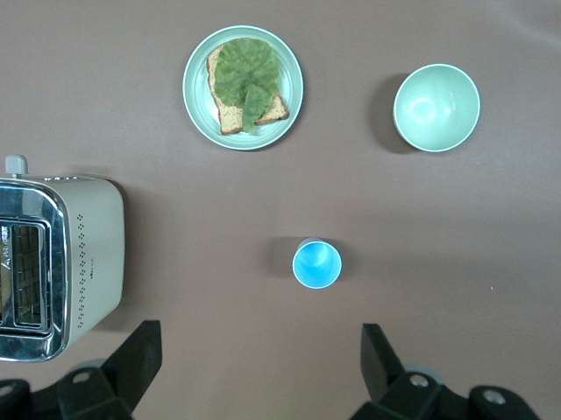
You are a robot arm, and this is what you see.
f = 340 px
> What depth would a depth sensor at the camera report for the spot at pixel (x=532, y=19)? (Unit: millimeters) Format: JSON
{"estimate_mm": 562}
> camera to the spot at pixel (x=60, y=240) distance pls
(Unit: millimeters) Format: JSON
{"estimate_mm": 439}
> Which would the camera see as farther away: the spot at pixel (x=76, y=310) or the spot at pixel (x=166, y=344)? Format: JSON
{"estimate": "spot at pixel (x=166, y=344)"}
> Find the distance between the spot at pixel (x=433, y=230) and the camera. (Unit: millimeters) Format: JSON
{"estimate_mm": 611}
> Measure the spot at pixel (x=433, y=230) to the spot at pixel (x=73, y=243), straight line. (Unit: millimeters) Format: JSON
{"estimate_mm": 576}
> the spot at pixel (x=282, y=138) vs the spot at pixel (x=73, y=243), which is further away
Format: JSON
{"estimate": "spot at pixel (x=282, y=138)"}
